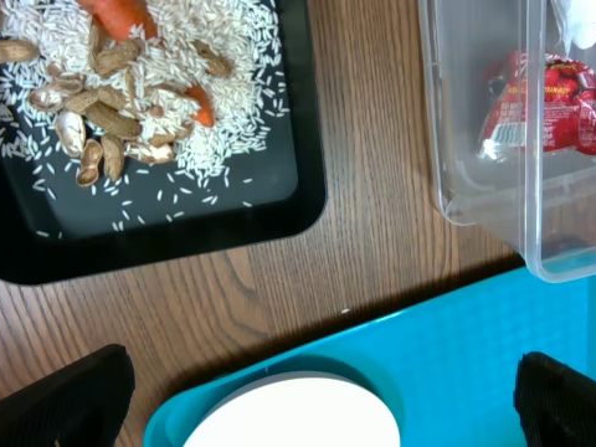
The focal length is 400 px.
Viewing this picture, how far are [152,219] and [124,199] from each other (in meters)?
0.020

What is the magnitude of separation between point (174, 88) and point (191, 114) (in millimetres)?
16

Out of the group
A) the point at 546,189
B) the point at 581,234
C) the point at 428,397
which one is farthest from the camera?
the point at 428,397

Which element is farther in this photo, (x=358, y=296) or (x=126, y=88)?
(x=358, y=296)

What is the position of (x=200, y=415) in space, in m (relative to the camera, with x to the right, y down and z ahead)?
(-0.074, 0.147, 0.313)

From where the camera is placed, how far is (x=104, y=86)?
221mm

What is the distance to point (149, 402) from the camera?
0.306 metres

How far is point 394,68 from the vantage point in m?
0.259

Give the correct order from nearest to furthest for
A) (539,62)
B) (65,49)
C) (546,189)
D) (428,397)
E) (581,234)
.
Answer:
1. (539,62)
2. (65,49)
3. (581,234)
4. (546,189)
5. (428,397)

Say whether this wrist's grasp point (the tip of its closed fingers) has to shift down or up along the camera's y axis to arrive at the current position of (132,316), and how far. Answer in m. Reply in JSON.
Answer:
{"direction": "down", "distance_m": 0.029}

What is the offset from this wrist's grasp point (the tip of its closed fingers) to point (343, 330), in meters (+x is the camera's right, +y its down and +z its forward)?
(0.029, 0.048, 0.210)

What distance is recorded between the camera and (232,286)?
0.288m

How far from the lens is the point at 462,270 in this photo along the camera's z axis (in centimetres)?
32.0

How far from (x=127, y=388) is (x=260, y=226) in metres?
0.172

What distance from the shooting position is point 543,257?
20.8cm

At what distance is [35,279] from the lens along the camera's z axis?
234 mm

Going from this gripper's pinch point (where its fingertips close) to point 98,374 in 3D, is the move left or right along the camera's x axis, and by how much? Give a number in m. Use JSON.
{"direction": "left", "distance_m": 0.046}

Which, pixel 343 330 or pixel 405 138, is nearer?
pixel 405 138

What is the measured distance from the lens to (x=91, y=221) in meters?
0.257

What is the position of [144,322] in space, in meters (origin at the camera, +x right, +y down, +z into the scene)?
(-0.105, 0.068, 0.285)

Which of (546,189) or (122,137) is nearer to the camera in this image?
(122,137)

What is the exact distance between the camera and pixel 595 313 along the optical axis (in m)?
0.356

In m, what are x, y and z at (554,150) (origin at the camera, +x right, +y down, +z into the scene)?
(0.183, -0.052, 0.273)

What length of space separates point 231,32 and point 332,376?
24.7 cm

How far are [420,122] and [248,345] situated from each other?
0.205m

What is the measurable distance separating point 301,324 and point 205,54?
197 millimetres

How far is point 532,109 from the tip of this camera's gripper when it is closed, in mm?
163
